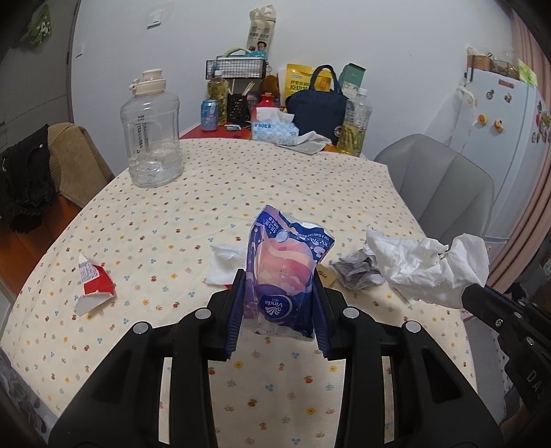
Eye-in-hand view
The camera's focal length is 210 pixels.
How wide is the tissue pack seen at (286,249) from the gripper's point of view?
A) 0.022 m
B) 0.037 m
B
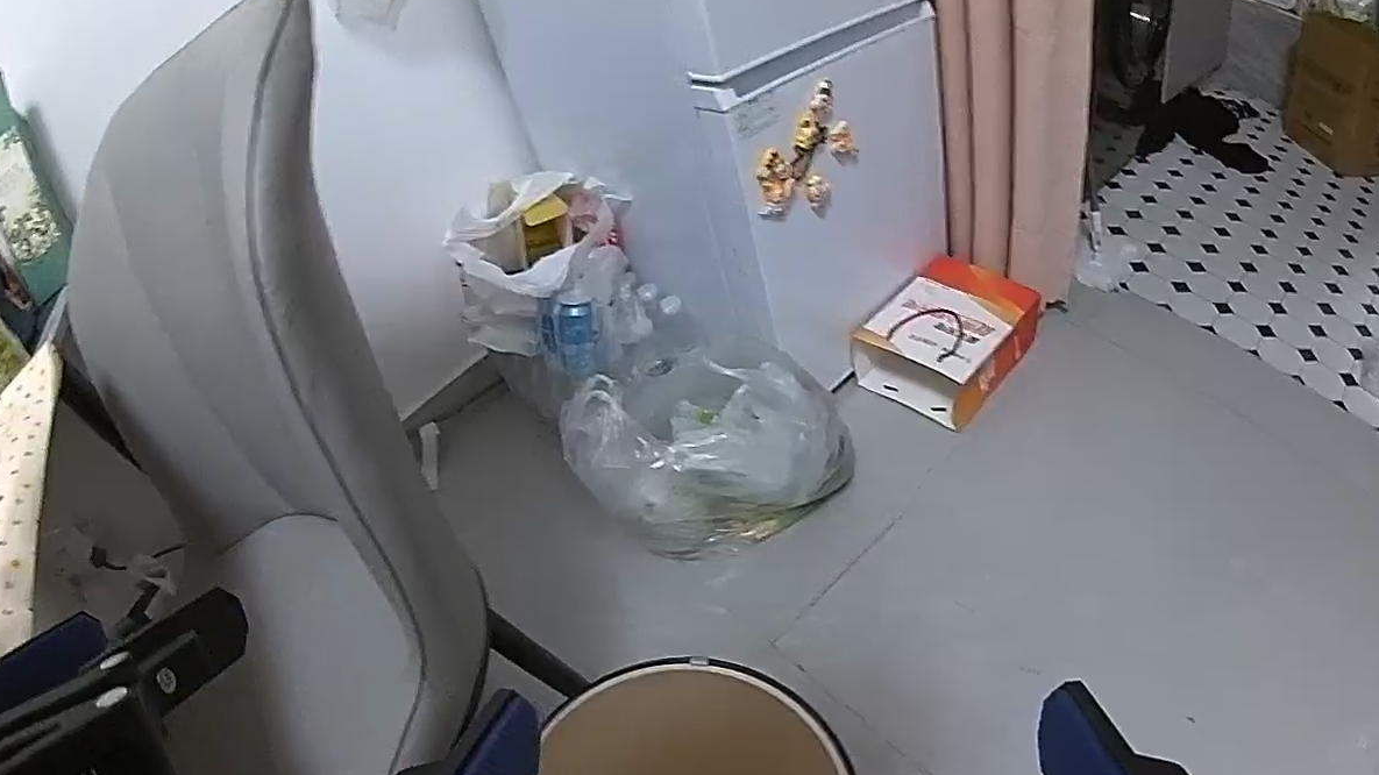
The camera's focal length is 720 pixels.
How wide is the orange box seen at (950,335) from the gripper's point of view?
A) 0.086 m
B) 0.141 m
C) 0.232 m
C
